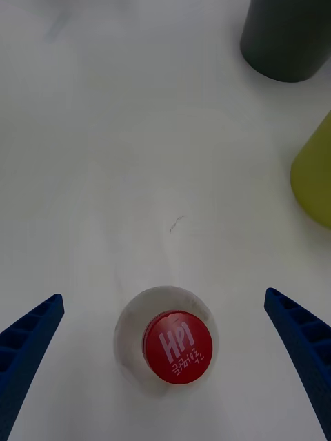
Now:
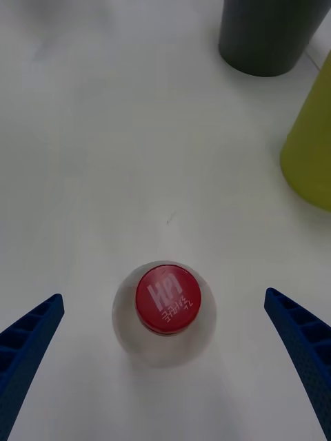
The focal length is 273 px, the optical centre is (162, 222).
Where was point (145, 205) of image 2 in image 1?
[150, 209]
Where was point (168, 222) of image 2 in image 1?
[172, 228]
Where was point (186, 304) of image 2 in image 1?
[197, 357]
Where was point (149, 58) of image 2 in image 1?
[168, 50]
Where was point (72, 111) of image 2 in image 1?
[82, 100]
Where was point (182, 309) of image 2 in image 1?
[193, 362]
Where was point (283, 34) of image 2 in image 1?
[311, 41]
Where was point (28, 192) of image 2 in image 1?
[32, 184]
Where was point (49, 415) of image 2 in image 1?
[38, 415]
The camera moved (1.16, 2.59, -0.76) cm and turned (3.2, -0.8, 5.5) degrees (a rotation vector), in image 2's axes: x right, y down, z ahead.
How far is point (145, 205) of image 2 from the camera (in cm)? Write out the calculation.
Same point in image 1: (150, 209)
Lens distortion: small
With the camera's turn undone = (150, 209) rotated by (-3.2, 0.8, -5.5) degrees = (153, 225)
Disparity in y = 225 − 205 = 20 px
Pixels from centre = 225 − 222 = 3 px
Depth = (focal length × move down − pixels from centre × move ahead) ÷ disparity = (273 × 2.59 − 3 × (-0.76)) ÷ 20 = (707.07 − (-2.28)) ÷ 20 = 709.35 ÷ 20 = 35.5 cm
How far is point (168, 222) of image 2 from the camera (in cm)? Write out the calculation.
Same point in image 1: (172, 228)
Lens distortion: small
With the camera's turn undone = (172, 228) rotated by (-3.2, 0.8, -5.5) degrees = (177, 242)
Disparity in y = 242 − 222 = 20 px
Pixels from centre = 242 − 222 = 20 px
Depth = (focal length × move down − pixels from centre × move ahead) ÷ disparity = (273 × 2.59 − 20 × (-0.76)) ÷ 20 = (707.07 − (-15.2)) ÷ 20 = 722.27 ÷ 20 = 36.1 cm
